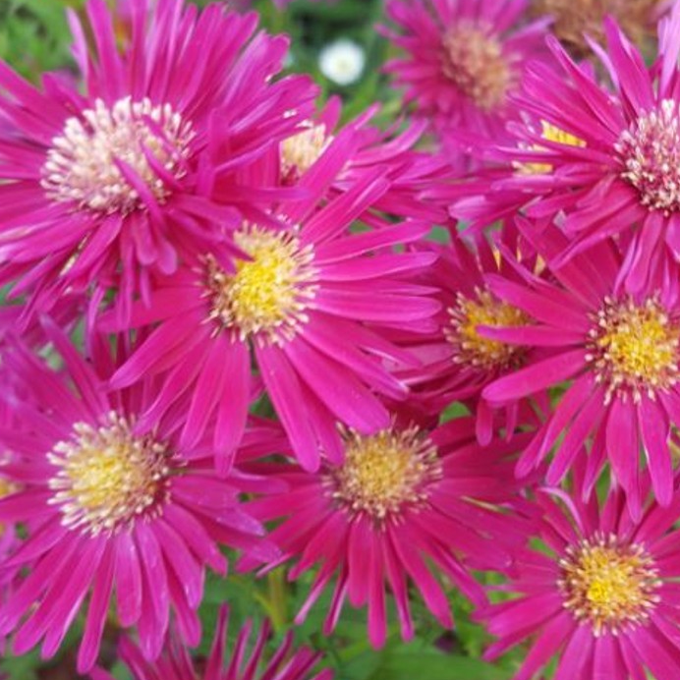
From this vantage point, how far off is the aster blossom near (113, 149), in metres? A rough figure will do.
I'd say 0.17 m.
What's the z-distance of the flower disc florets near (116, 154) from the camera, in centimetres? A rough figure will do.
Somewhere near 16 cm.
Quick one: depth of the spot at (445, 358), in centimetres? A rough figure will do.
17 cm, roughly.
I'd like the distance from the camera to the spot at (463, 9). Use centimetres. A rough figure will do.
Around 26 cm.
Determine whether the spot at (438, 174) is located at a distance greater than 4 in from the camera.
yes
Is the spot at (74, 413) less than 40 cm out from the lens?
yes
